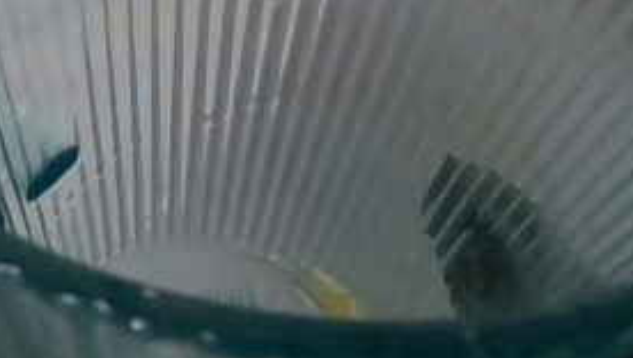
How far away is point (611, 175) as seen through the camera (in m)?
0.089

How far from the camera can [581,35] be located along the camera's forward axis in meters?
0.096

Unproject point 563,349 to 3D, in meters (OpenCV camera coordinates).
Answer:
(0.014, 0.010, 0.048)

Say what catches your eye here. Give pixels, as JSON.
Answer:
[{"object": "small orange trace", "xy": [329, 292]}, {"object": "cup", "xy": [310, 134]}]

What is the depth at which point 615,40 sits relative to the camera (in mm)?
92

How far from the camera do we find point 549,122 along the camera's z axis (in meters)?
0.099

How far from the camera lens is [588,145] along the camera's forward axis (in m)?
0.093

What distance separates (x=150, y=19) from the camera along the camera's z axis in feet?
0.389

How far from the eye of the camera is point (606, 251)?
0.281 ft

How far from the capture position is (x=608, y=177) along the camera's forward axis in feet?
0.293
